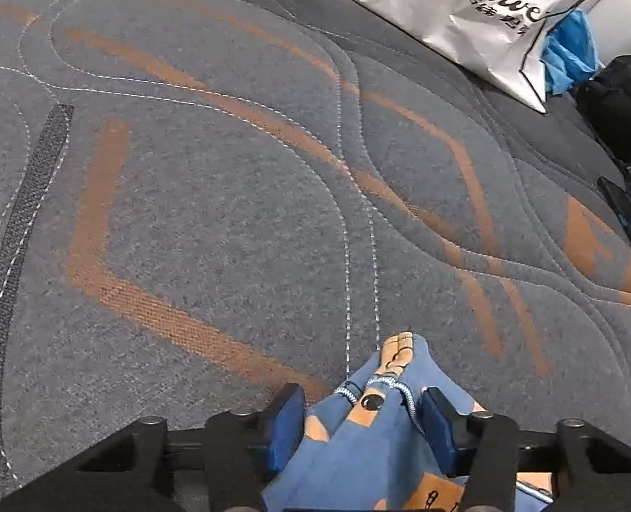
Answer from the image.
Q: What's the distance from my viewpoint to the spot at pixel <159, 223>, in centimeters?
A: 17.8 cm
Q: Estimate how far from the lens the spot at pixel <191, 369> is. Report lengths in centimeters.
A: 14.8 cm
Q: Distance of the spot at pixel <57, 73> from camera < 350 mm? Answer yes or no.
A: yes
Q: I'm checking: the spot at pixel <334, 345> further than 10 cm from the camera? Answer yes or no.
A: yes
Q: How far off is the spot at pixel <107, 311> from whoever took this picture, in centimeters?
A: 14.7 cm
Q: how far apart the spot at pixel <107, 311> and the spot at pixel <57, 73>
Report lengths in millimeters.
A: 167 mm
